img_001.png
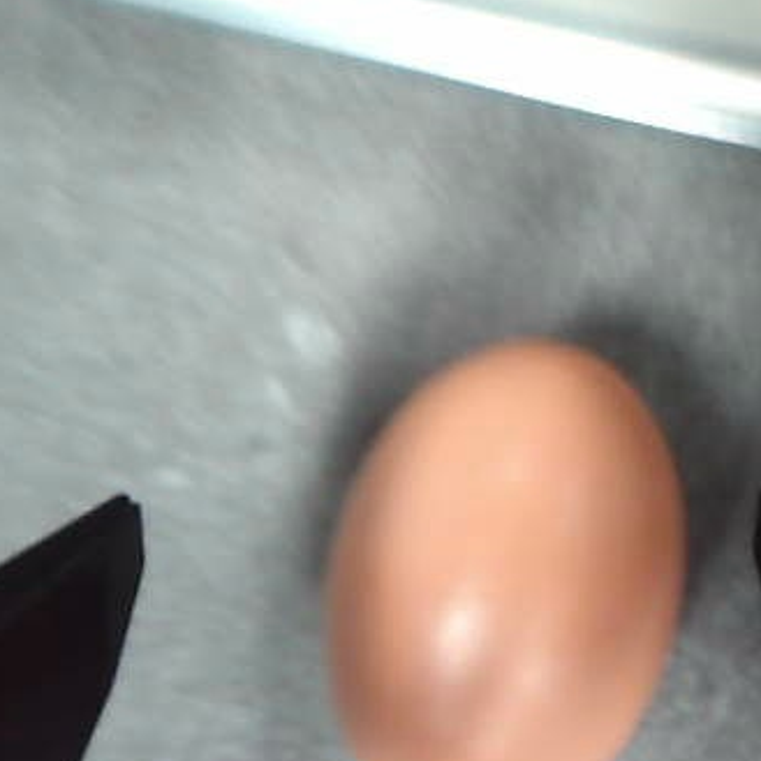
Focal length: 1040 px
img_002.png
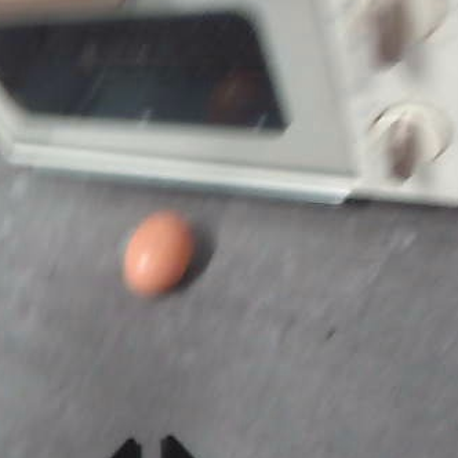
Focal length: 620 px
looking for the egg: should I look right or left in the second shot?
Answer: left
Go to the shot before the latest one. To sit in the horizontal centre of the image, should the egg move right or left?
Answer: left
